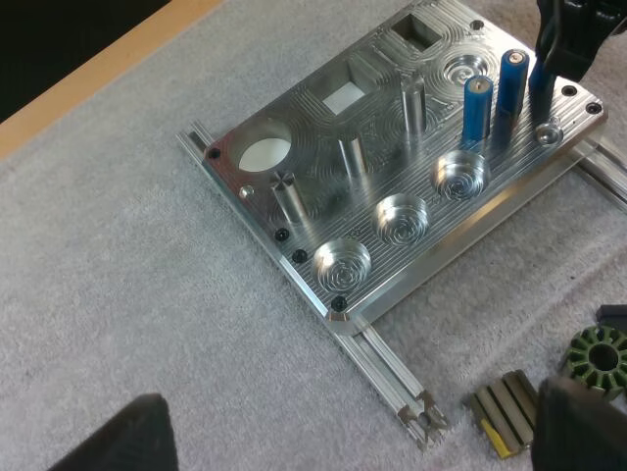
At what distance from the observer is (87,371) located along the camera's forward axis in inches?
18.17

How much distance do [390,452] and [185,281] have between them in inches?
8.21

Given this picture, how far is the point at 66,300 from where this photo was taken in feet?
1.62

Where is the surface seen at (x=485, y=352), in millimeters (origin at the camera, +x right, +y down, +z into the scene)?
(109, 72, 409)

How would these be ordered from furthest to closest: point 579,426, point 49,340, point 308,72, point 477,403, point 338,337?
point 308,72, point 49,340, point 338,337, point 477,403, point 579,426

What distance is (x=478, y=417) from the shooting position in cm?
37.2

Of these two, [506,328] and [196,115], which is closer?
[506,328]

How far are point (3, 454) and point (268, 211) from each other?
267 millimetres

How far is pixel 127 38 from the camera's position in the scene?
631mm

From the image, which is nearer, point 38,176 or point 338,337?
point 338,337

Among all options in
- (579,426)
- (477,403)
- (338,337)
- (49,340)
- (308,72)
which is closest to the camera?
(579,426)

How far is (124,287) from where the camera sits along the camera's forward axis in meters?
0.49

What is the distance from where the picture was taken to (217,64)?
1.917 feet

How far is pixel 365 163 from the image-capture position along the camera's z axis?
42.4cm

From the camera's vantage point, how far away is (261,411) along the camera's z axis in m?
0.42

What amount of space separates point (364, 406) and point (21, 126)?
44.8 centimetres

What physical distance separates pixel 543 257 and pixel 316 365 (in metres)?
0.18

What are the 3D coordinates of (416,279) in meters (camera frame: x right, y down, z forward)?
(0.062, 0.022, 0.407)

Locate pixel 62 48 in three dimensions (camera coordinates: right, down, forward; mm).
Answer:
(-314, -237, 718)

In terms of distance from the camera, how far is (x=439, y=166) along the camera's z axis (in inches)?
16.47

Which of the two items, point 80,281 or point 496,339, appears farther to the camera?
point 80,281

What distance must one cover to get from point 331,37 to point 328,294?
0.29m

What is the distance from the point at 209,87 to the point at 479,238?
0.30 m
